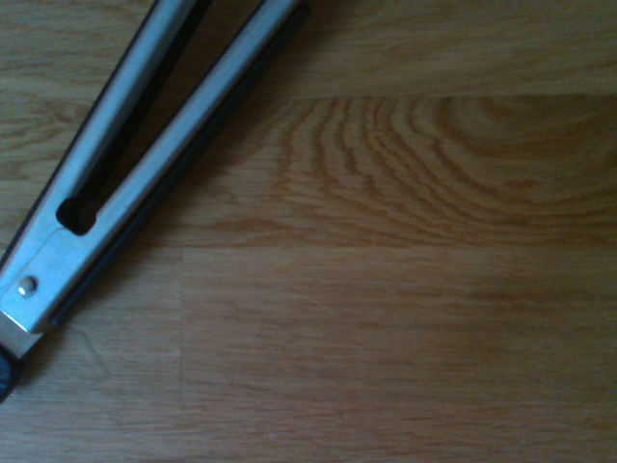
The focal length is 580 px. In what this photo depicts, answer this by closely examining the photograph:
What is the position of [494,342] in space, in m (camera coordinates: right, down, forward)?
(0.064, 0.041, 0.204)

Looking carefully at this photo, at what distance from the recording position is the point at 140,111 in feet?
0.661

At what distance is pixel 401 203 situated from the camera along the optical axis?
206mm

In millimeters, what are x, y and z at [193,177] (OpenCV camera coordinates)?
(-41, -17, 208)

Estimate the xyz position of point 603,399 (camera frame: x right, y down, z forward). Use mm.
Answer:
(101, 60, 203)

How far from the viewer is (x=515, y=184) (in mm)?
206

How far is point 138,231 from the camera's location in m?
0.201

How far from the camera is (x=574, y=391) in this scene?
8.01 inches

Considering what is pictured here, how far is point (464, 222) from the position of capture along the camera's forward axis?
20.6cm

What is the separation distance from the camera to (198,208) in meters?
0.208

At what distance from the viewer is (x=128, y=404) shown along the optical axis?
207mm

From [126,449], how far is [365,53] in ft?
0.534

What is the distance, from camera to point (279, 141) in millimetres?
208

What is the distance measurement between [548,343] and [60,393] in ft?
0.561

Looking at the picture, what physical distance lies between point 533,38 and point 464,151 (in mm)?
47

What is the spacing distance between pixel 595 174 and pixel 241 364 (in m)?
0.140

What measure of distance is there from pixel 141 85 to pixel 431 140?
3.99 inches

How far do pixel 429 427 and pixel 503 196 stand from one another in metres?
0.085
